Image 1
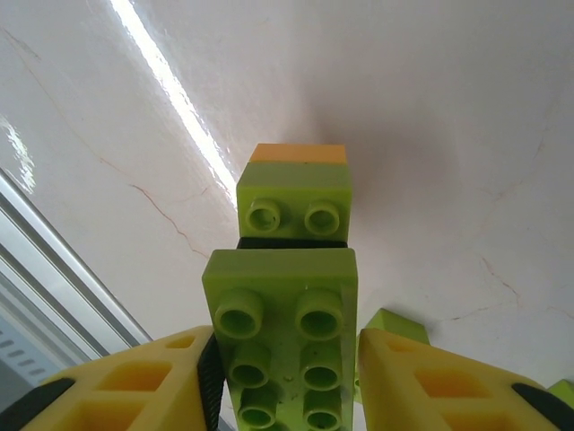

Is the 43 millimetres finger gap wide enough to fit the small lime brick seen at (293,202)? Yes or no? yes
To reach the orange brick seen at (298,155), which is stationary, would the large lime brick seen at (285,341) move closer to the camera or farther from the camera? farther
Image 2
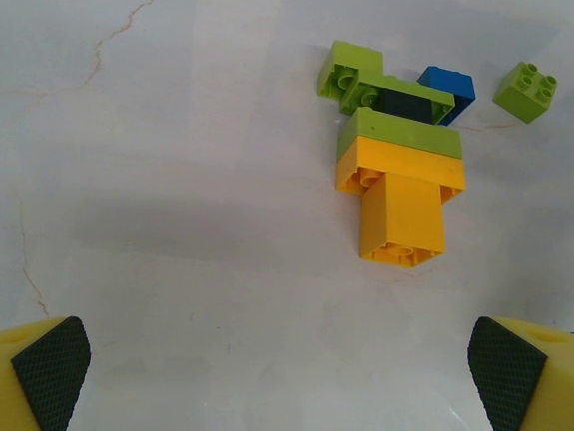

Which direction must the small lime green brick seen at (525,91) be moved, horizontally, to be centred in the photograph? left
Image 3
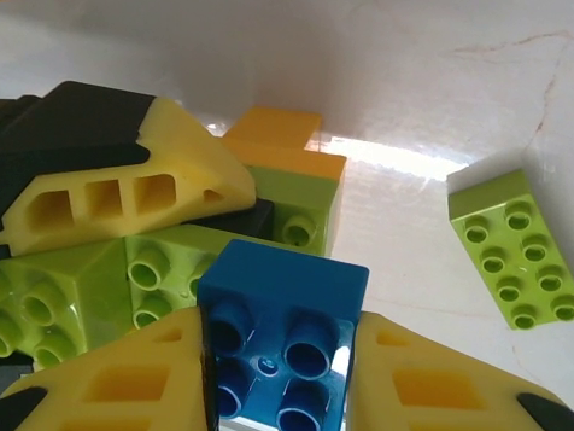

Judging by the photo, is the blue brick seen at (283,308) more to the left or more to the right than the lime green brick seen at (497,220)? left
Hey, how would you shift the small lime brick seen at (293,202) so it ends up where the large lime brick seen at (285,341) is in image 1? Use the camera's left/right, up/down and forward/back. left: 2 millimetres, down: 33 millimetres and back: 15 millimetres
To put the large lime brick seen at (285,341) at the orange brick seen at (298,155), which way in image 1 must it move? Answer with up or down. up
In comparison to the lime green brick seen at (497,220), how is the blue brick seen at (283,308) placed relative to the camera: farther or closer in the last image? closer
